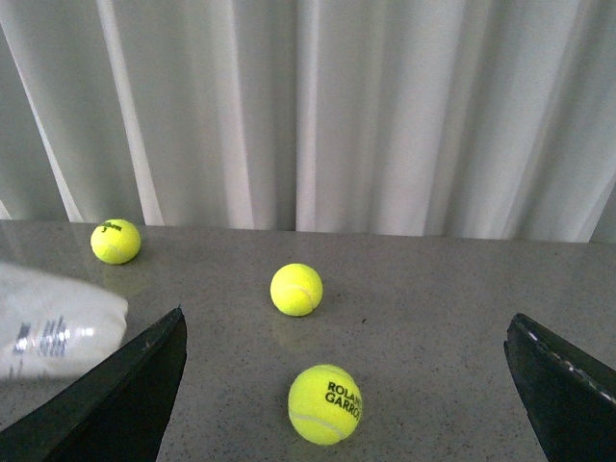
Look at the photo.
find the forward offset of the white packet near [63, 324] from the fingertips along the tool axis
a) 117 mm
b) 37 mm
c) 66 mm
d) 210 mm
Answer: d) 210 mm
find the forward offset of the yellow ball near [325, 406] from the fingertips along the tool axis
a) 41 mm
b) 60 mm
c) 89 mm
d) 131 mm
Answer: d) 131 mm
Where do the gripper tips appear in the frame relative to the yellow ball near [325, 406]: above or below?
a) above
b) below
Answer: a) above
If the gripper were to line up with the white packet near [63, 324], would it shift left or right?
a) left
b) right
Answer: a) left
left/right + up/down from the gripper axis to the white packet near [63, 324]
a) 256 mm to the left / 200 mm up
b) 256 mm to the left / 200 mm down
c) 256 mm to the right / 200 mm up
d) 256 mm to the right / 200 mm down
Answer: b) 256 mm to the left / 200 mm down
